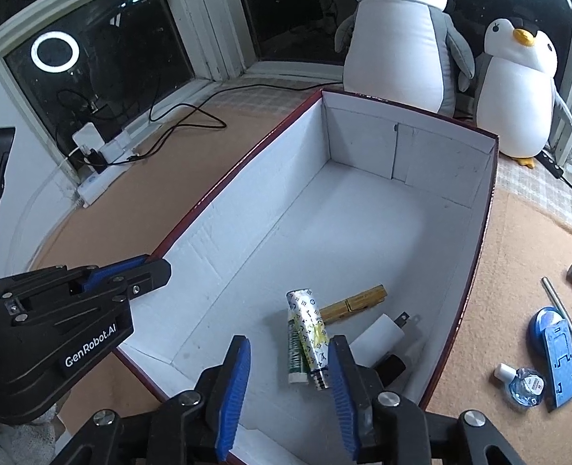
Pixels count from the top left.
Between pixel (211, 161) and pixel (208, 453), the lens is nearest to pixel (208, 453).
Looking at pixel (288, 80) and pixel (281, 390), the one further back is pixel (288, 80).
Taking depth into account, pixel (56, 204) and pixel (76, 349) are 47.5 cm apart.
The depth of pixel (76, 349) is 8.2 cm.
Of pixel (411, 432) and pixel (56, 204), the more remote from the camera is pixel (56, 204).
